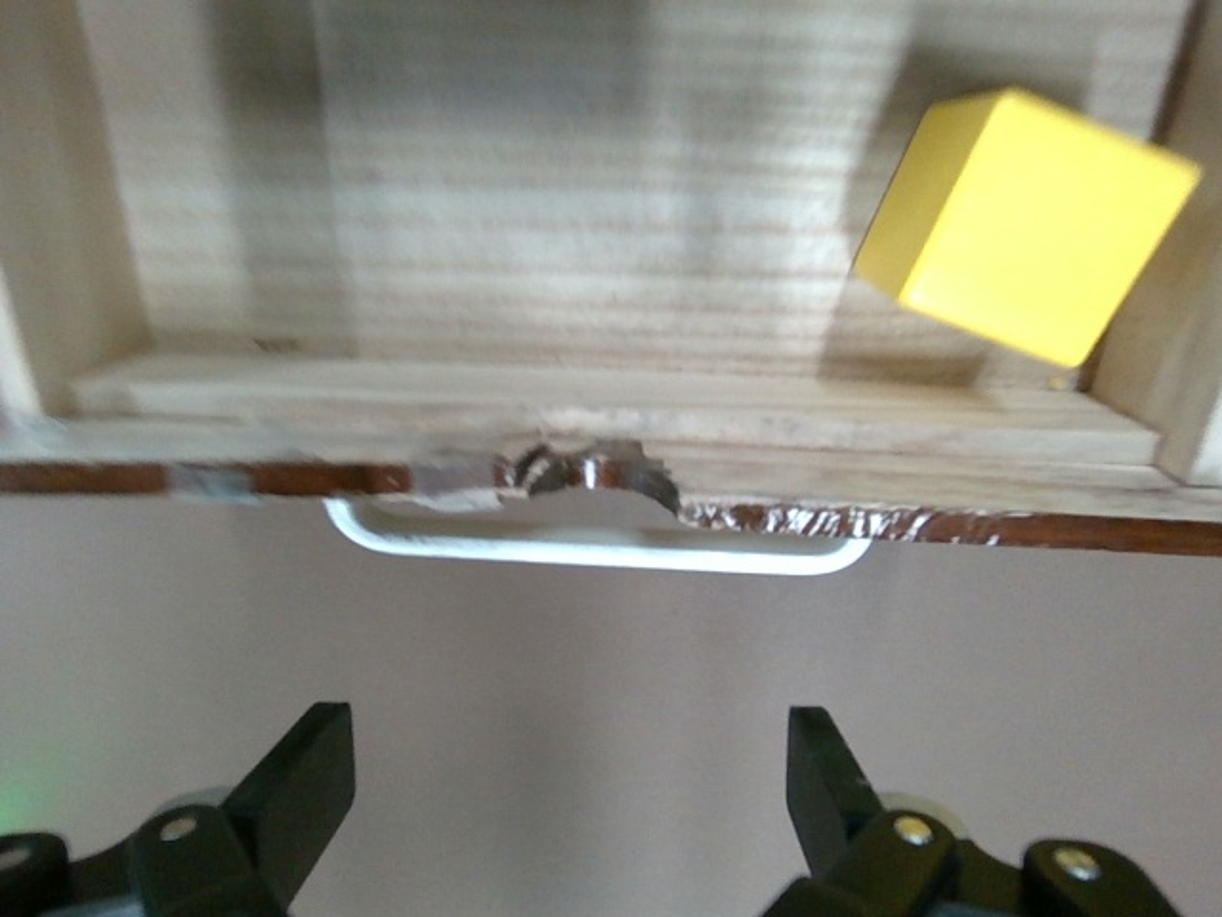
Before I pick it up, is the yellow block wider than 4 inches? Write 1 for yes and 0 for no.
0
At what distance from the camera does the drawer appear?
It's about 9 inches away.
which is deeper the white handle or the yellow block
It would be the white handle.
